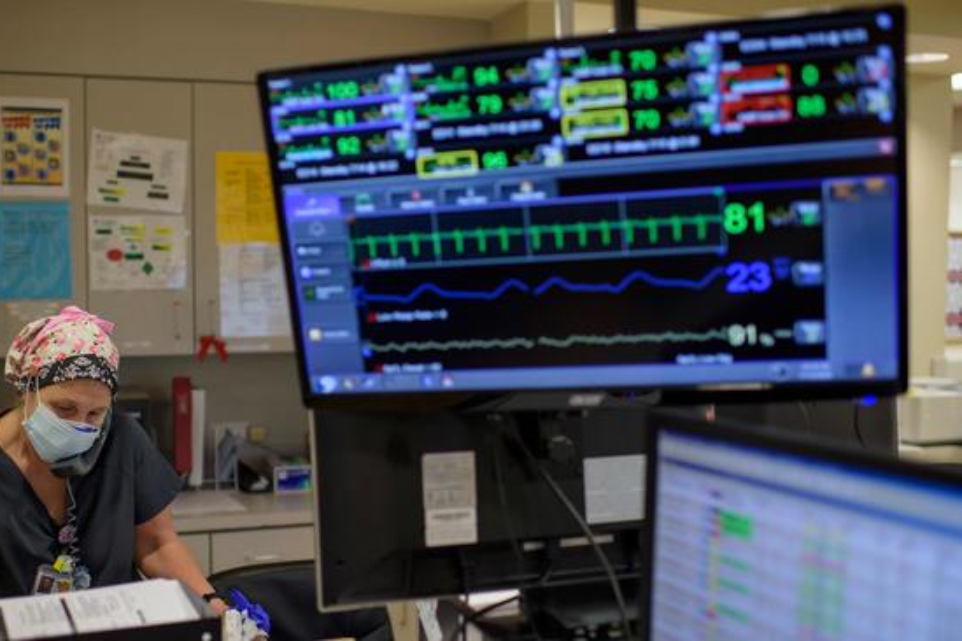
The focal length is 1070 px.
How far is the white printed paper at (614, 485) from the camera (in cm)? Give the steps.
Edge pixels: (614, 455), (614, 523)
True size ≈ 8.6 cm
Size in pixels = 523 − 455 = 68 px
Distance from the camera = focal length × true size / size in pixels = 1070 × 8.6 / 68 = 135.3 cm
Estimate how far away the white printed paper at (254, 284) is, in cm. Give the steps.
Edge pixels: (253, 242), (253, 338)
True size ≈ 36.9 cm
Size in pixels = 338 − 242 = 96 px
Distance from the camera = focal length × true size / size in pixels = 1070 × 36.9 / 96 = 411.3 cm
